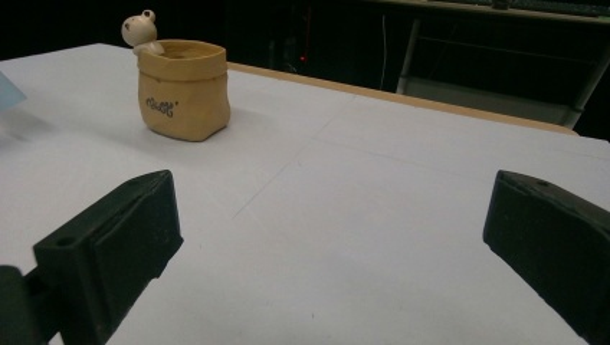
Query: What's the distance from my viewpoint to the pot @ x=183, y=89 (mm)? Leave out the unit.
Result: 265
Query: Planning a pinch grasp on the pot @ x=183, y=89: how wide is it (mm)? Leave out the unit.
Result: 79
